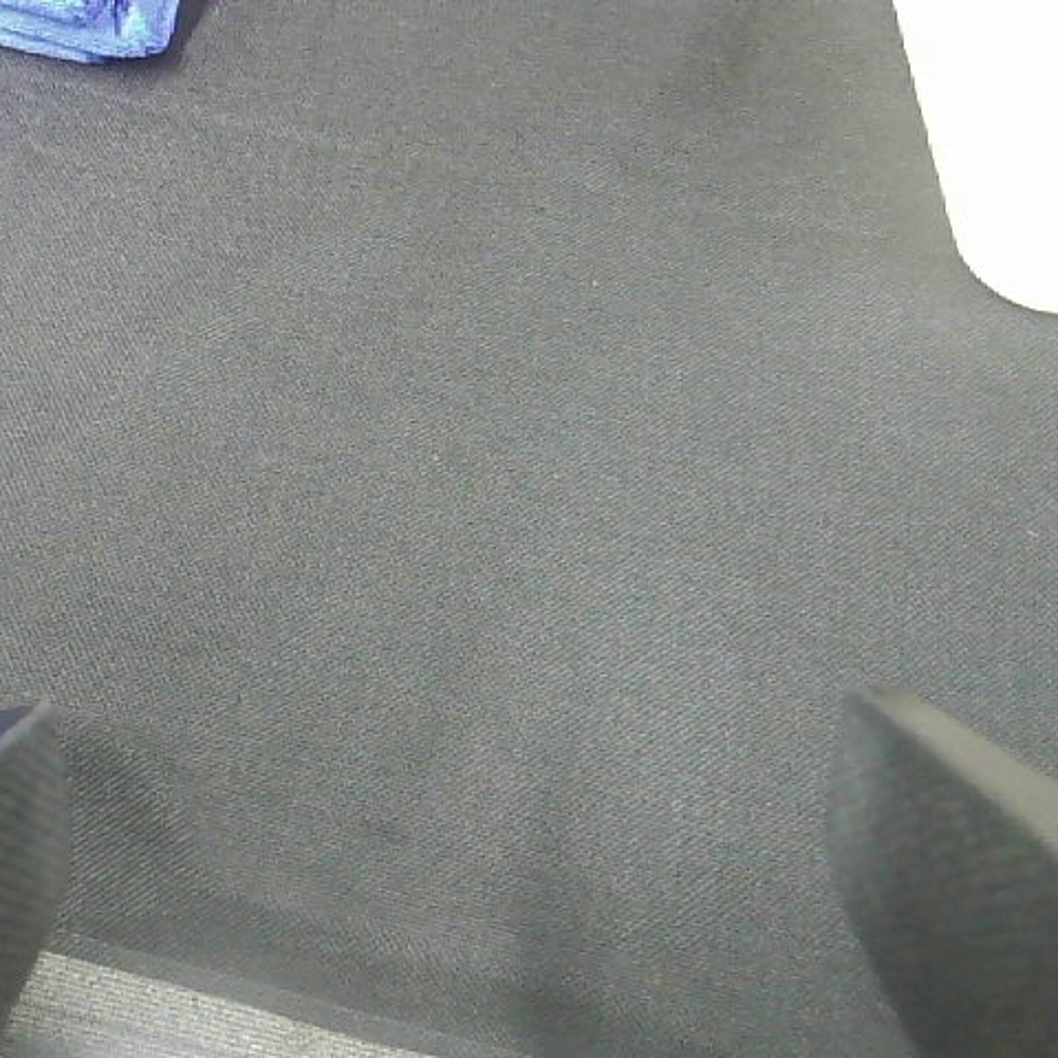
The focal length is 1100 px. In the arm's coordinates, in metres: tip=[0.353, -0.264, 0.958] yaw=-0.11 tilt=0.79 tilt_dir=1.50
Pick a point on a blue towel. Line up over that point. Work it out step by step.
Blue towel: pixel (82, 31)
Where the gripper would land: (450, 899)
Offset right in the picture ≈ -0.129 m
Offset up in the picture ≈ 0.297 m
Picture right, in the arm's axes = (cos(yaw), sin(yaw)) = (cos(-0.11), sin(-0.11)) = (0.994, -0.110)
Picture up, in the arm's axes = (-sin(yaw), cos(yaw)) = (0.110, 0.994)
Move = offset right × picture right + offset up × picture up = -0.129 × (0.994, -0.110) + 0.297 × (0.110, 0.994) = (-0.096, 0.309) m
Goal = tip + move = (0.353, -0.264) + (-0.096, 0.309) = (0.257, 0.045) m
Length of the move = √((-0.096)² + 0.309²) = 0.324 m
Lined up already (within 0.02 m)? 0.324 ≥ 0.02, so no
